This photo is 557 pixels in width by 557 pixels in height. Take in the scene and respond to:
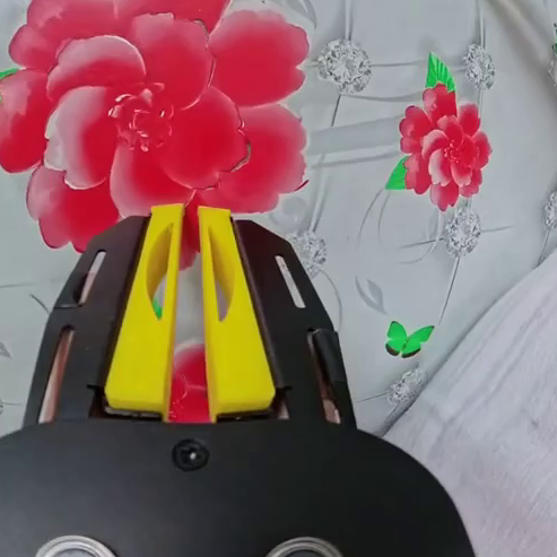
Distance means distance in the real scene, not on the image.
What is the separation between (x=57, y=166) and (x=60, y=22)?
0.097 m

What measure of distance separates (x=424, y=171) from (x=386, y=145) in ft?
0.110

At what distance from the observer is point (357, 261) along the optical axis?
0.210 meters

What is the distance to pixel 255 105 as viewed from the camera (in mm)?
164

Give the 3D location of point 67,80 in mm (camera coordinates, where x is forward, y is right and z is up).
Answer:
(135, -123, 116)

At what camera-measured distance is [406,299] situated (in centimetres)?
22.7

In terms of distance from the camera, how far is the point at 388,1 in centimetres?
15.5

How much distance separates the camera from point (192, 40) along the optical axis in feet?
0.469

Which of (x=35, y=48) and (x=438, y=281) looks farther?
(x=438, y=281)

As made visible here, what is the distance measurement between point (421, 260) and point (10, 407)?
358mm

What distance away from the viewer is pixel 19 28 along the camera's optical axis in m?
0.112

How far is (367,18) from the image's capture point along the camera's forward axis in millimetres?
157

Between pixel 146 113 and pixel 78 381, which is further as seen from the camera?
pixel 146 113

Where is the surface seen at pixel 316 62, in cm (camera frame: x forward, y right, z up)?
(16.2, 2.9, 12.4)

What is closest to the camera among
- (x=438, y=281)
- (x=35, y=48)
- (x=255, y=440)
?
(x=255, y=440)

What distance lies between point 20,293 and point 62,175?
0.308 feet

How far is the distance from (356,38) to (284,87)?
0.060 meters

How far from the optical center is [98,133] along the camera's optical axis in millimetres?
151

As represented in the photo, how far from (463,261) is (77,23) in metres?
0.314

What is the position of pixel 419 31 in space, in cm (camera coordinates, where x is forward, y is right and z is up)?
(16.6, 10.8, 15.6)

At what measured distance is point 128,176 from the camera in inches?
6.43

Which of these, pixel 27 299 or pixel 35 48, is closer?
pixel 35 48

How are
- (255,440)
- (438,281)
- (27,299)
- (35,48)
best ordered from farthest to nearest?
(438,281) > (27,299) > (35,48) > (255,440)
